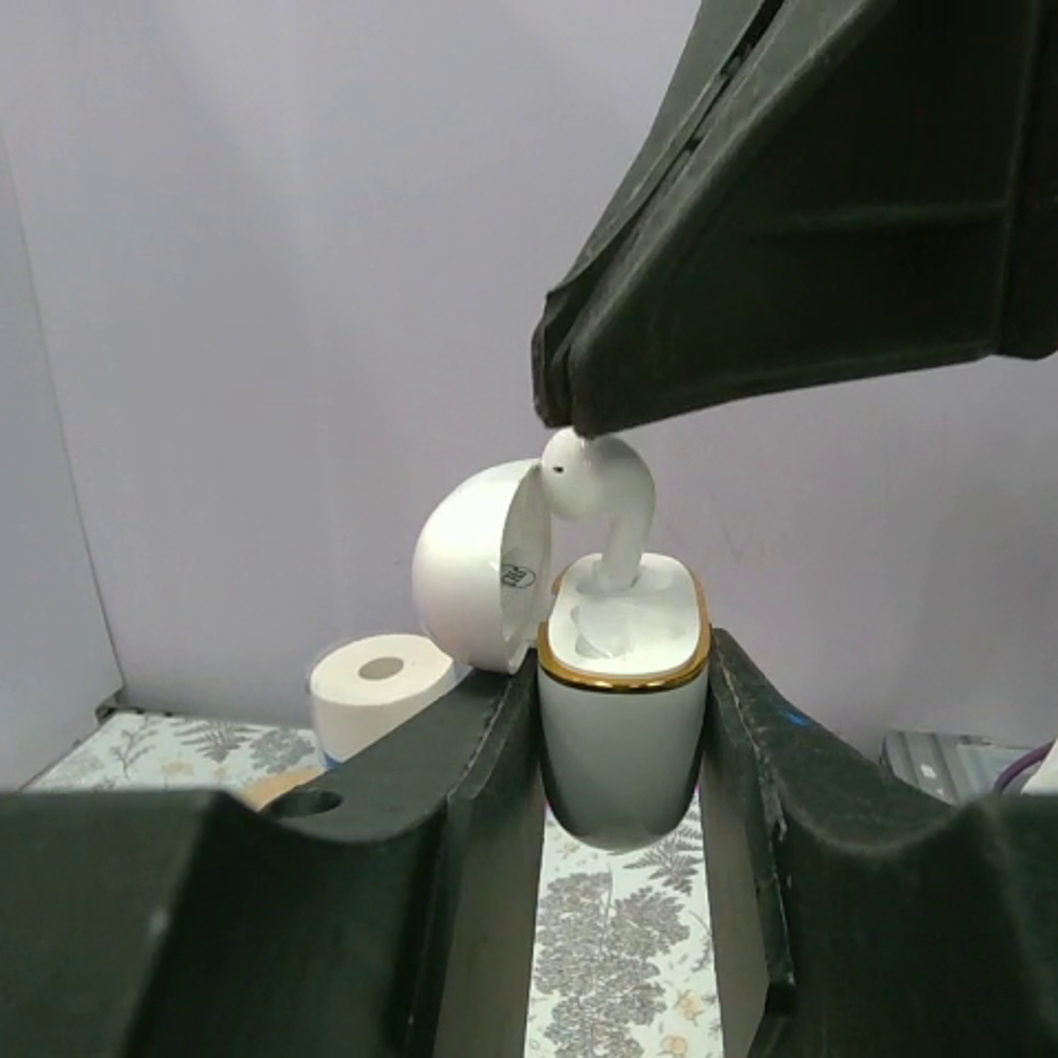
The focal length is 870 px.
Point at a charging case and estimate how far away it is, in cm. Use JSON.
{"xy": [622, 655], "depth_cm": 10.7}
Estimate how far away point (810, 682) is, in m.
0.74
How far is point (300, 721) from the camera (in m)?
0.85
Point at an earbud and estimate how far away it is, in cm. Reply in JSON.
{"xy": [594, 479], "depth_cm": 11.7}
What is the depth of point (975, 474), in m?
0.69
